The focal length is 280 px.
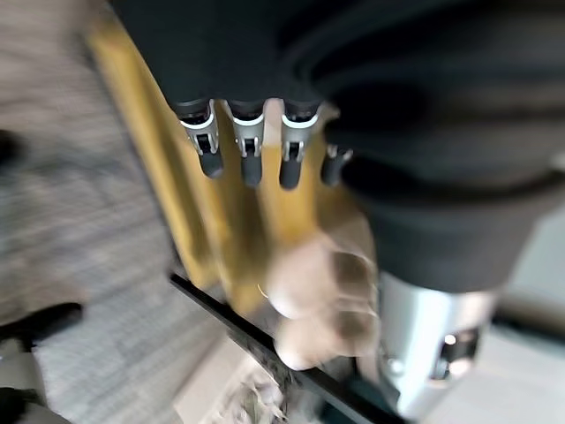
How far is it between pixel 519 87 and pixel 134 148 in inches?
28.28

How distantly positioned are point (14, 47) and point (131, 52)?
19.2cm

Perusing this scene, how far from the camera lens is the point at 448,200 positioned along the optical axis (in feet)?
0.261

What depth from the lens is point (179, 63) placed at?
0.209ft

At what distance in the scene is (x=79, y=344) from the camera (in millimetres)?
617

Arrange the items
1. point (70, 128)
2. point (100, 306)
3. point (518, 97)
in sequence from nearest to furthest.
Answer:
point (518, 97)
point (70, 128)
point (100, 306)

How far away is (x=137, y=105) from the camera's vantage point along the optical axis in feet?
1.755

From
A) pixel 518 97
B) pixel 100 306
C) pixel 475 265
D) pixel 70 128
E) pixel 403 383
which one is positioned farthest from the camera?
pixel 100 306

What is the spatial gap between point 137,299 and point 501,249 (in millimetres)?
771

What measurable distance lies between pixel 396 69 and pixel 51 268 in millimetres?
717

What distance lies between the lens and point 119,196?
2.061 feet

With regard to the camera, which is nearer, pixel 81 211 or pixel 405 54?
pixel 405 54

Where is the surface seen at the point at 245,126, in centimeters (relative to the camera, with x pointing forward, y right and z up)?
(15.7, -2.4, 5.8)

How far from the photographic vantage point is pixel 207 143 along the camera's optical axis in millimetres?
156

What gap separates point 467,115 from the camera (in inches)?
2.55

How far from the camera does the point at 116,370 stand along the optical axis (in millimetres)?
682

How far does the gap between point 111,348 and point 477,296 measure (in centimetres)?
79.6

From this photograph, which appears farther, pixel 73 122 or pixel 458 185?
pixel 73 122

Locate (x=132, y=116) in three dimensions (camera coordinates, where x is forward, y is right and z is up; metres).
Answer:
(0.540, -0.304, 0.222)

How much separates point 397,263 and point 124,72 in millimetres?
611

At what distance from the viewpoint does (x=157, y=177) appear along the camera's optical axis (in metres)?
0.601

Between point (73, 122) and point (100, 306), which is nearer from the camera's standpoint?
point (73, 122)

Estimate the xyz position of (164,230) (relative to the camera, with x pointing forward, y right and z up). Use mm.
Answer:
(714, -320, -5)
